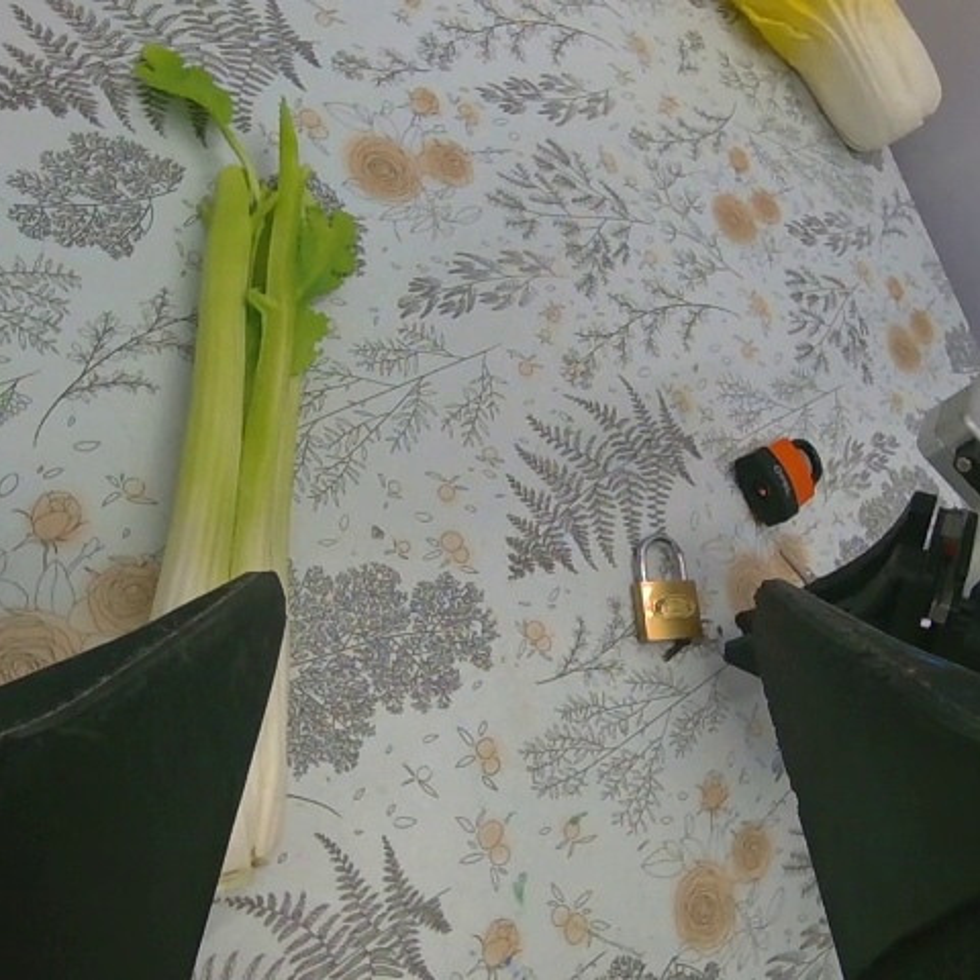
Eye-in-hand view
Query: On which side of the orange-and-black padlock at 776,478, left or right as the camera sees it, should a brace go so it doesn't tip when the gripper pulls it sideways?
Result: left
Query: Between the orange-and-black padlock at 776,478 and the image centre, which has the larger pixel x-coordinate, the object or the centre?
Result: the object
Query: After turning this image 90 degrees to the right, is the brass padlock at 668,613 in the top or bottom half?
Result: bottom
